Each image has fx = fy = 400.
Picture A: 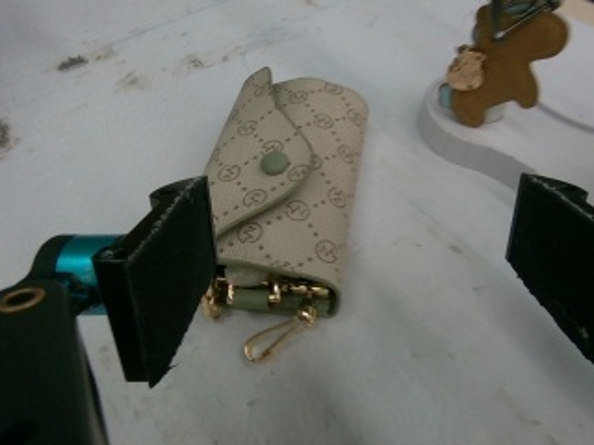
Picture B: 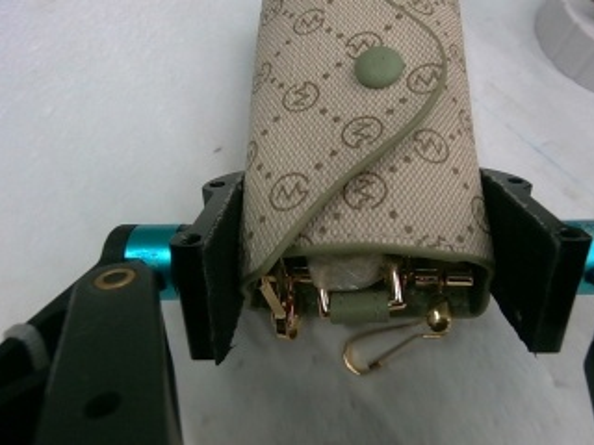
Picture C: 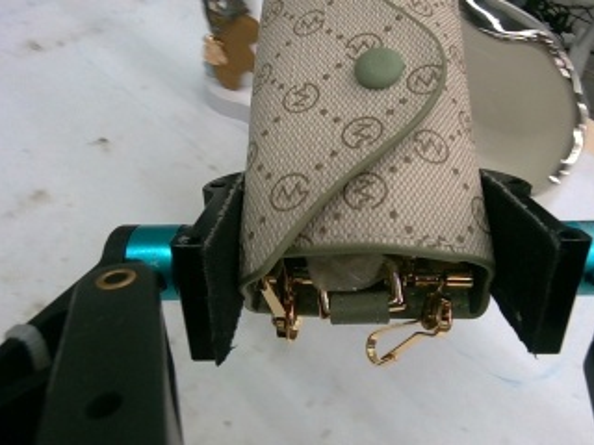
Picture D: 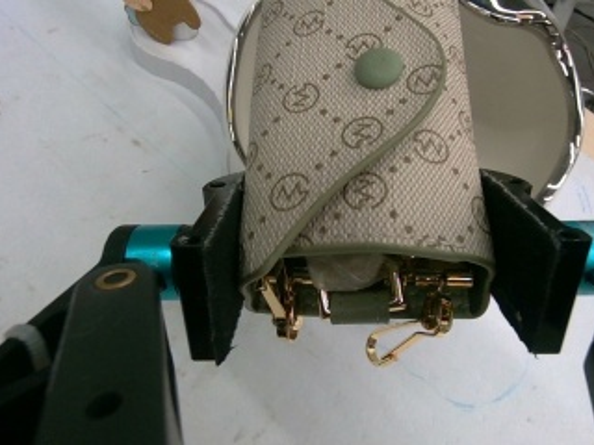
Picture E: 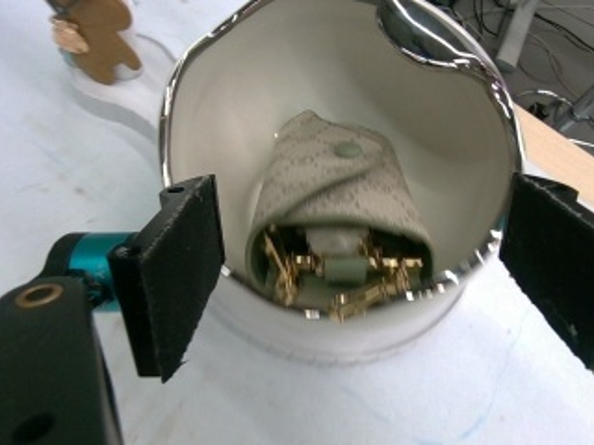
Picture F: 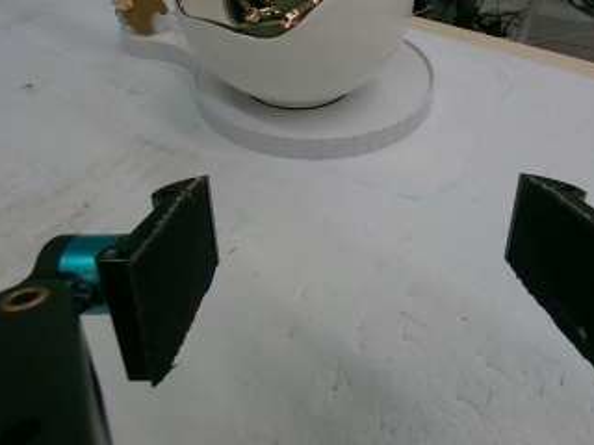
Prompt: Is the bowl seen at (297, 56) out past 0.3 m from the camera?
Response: No.

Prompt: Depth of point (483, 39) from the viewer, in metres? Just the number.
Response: 0.380

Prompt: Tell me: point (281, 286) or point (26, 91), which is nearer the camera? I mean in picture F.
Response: point (281, 286)

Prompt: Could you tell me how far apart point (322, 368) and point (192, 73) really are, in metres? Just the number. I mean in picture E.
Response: 0.139

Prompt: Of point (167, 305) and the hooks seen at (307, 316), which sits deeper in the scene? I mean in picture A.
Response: hooks seen at (307, 316)

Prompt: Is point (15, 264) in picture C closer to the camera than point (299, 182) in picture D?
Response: No.

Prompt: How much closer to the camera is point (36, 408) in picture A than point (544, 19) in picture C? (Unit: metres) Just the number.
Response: 1.470

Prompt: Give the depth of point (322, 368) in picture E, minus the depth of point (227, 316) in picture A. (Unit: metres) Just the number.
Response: 0.041

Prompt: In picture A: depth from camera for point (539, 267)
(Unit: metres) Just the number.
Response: 0.093

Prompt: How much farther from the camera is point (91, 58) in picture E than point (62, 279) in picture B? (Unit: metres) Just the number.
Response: 0.106

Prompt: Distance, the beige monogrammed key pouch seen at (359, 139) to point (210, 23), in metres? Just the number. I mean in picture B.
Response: 0.099

